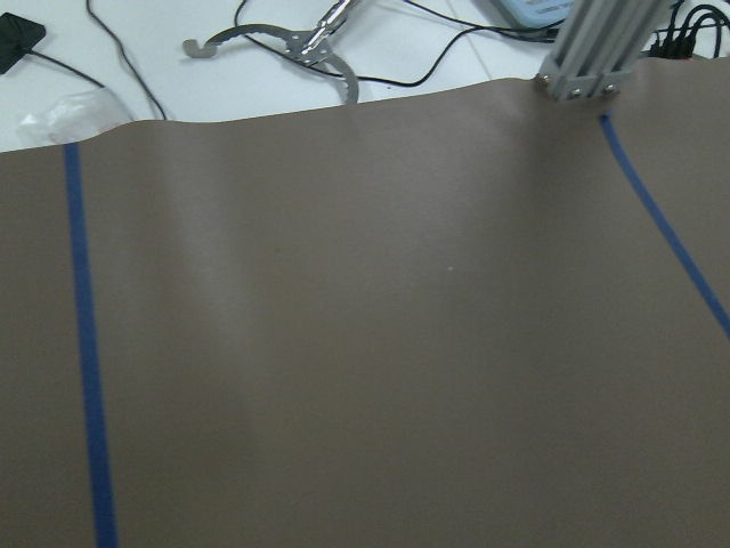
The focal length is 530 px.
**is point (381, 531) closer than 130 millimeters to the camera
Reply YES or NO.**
NO.

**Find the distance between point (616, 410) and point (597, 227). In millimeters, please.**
133

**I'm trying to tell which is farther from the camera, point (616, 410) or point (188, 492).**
point (616, 410)

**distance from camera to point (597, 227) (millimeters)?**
384

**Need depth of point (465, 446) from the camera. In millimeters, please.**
303

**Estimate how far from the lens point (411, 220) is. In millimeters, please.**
371

